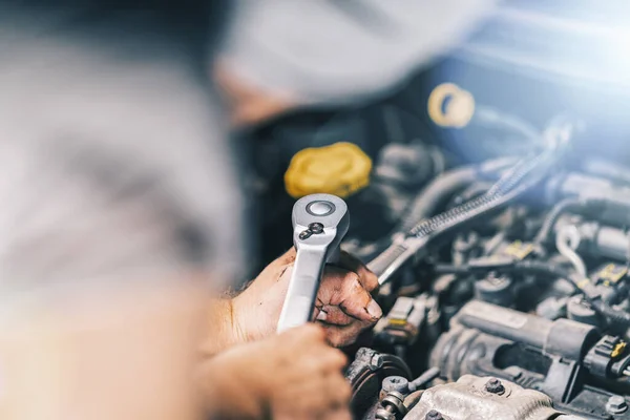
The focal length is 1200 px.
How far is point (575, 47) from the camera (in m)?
1.144
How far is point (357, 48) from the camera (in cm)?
107.7
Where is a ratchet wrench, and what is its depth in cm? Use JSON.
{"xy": [312, 252], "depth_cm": 86.7}
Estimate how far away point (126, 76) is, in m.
0.757
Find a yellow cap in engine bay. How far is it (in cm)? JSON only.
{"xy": [328, 170], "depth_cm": 120.8}
